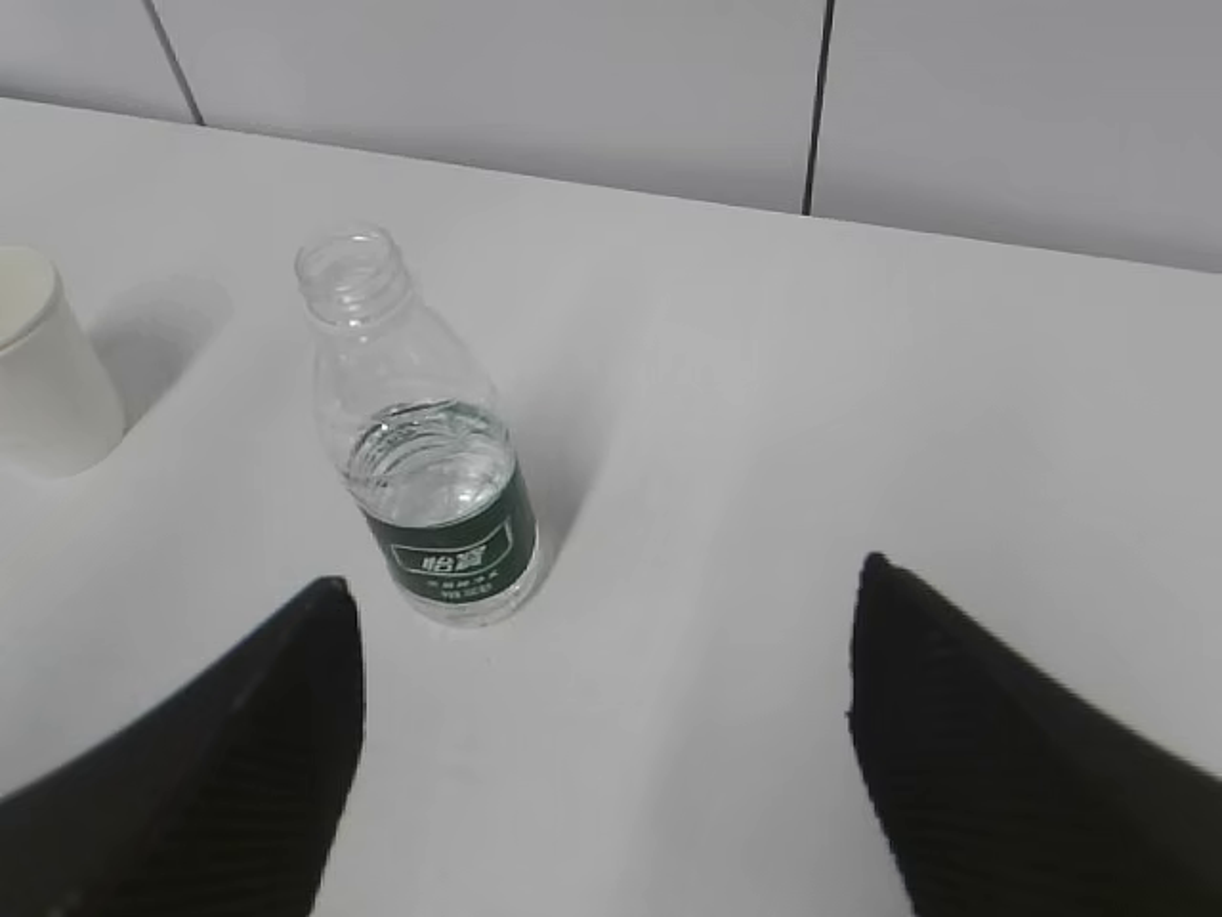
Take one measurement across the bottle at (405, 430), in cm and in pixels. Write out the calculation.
True size ≈ 5.6 cm
Edge pixels: (336, 465), (492, 388)
Size in pixels = √((492 - 336)² + (465 - 388)²) = 174 px
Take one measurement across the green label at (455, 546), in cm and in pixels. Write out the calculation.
True size ≈ 5.5 cm
Edge pixels: (390, 566), (535, 524)
Size in pixels = √((535 - 390)² + (566 - 524)²) = 151 px
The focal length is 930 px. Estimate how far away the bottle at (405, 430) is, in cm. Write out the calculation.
Depth = focal length · true size / size in pixels = 930 · 5.6 / 174 = 29.9 cm
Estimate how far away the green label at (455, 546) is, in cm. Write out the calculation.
Depth = focal length · true size / size in pixels = 930 · 5.5 / 151 = 33.9 cm
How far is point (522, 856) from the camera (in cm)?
32.2
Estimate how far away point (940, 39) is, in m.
0.450
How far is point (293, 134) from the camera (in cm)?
63.7
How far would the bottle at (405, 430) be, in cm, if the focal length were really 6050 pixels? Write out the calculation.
Depth = focal length · true size / size in pixels = 6050 · 5.6 / 174 = 194.7 cm
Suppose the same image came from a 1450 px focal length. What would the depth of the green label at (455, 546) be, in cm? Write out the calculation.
Depth = focal length · true size / size in pixels = 1450 · 5.5 / 151 = 52.8 cm
